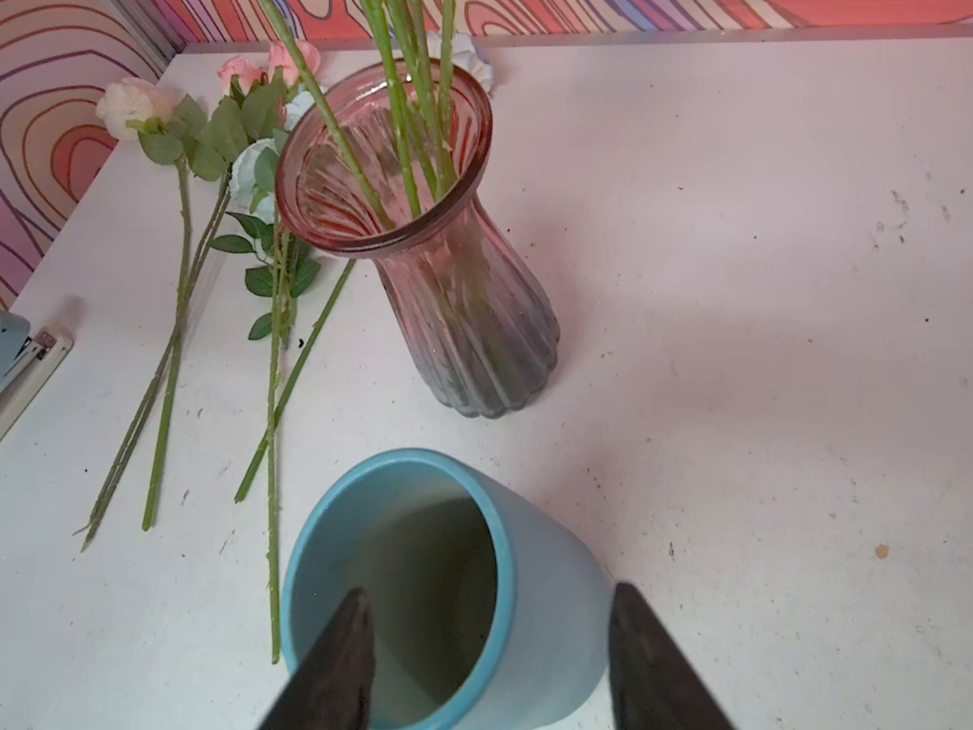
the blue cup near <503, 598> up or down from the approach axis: Down.
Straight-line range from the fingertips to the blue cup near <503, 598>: 6 cm.
